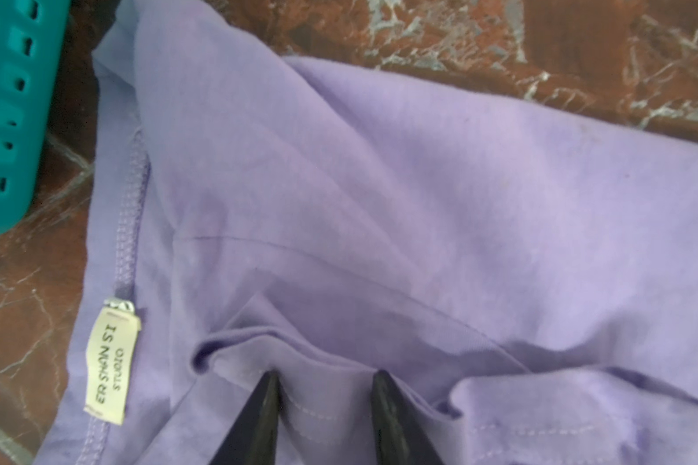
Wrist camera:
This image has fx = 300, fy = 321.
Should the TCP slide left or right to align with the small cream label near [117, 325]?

left

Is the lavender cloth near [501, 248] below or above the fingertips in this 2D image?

above

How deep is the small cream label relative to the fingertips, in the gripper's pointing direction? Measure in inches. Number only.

0.8

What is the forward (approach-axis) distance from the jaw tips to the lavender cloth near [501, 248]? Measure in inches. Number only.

0.6

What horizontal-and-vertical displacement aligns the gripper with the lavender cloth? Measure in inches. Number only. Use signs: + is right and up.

[2.1, 1.6]

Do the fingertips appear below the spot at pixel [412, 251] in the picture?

yes

